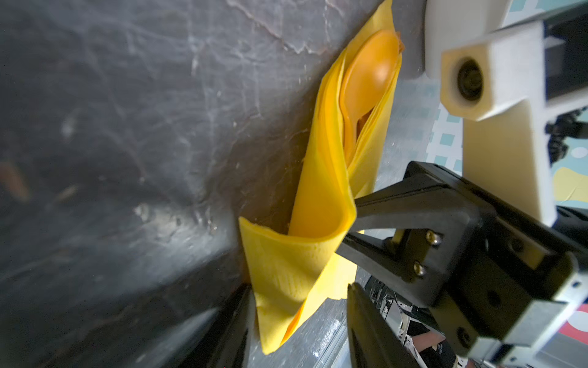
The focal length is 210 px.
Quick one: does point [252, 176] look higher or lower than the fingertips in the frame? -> Point [252, 176] is higher in the frame.
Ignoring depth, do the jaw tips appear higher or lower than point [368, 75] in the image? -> In the image, the jaw tips appear lower than point [368, 75].
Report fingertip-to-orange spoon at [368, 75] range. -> The orange spoon at [368, 75] sits 4.4 in from the gripper's fingertips.
